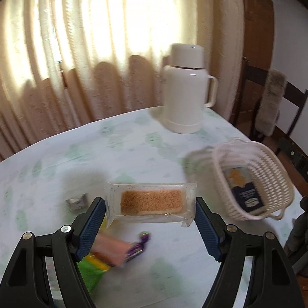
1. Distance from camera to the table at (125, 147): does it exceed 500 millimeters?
No.
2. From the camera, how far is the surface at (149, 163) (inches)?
~13.0 inches.
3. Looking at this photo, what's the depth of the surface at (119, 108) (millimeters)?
~912 millimeters.
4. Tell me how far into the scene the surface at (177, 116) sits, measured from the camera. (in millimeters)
~380 millimeters.
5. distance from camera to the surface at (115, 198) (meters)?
~0.113 meters.
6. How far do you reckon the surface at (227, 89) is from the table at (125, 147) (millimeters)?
~1058 millimeters.
